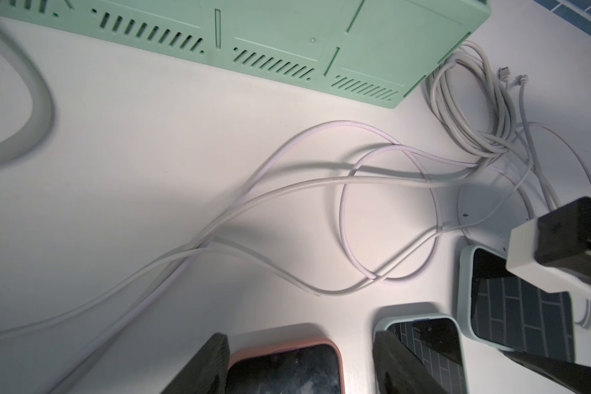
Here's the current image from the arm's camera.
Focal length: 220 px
* **fingertips to the phone at (x=521, y=317) along approach axis (cm):** 5.5
* **L/R offset from the fingertips to the phone at (x=521, y=317) (cm; positive means right):** +17.1
* **approach-axis distance from the jaw tips to the pale green case at (x=358, y=48) (cm):** 12.4
